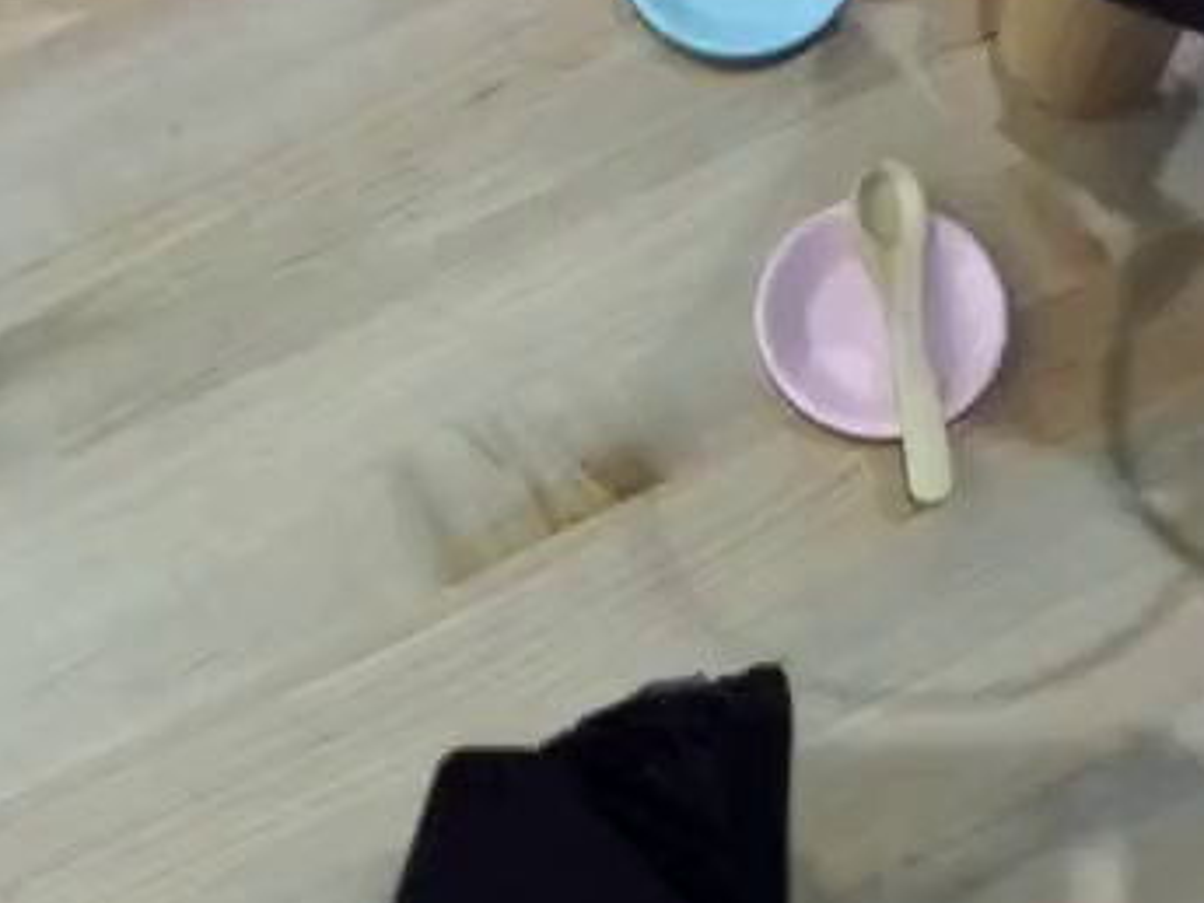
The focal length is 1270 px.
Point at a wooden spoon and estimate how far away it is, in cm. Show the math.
Location: (901, 323)
Edge pixels: (880, 159), (947, 495)
Apparent size = √((947 − 880)² + (495 − 159)²) = 343 px
Physical size ≈ 11.1 cm
Distance = focal length × physical size / apparent size = 1270 × 11.1 / 343 = 41.1 cm
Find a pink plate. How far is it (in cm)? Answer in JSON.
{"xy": [824, 341], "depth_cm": 40.6}
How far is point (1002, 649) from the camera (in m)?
0.395
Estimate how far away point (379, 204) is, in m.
0.415
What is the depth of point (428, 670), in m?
0.390
